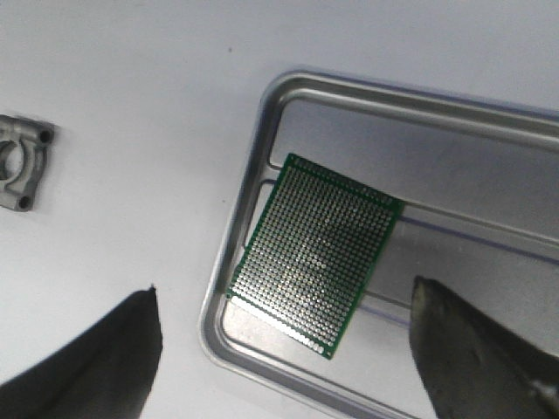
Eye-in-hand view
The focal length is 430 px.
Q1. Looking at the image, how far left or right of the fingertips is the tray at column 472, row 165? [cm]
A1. right 7.9cm

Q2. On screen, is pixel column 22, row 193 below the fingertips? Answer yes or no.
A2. no

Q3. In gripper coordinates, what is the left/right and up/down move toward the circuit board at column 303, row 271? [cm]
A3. right 1.0cm, down 2.8cm

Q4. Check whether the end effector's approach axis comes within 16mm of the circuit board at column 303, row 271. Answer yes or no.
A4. no

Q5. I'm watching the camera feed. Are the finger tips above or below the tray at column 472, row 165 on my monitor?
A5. below

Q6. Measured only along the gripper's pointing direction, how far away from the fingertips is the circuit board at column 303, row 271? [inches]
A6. 2.9in

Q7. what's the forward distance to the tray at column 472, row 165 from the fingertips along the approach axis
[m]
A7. 0.072m

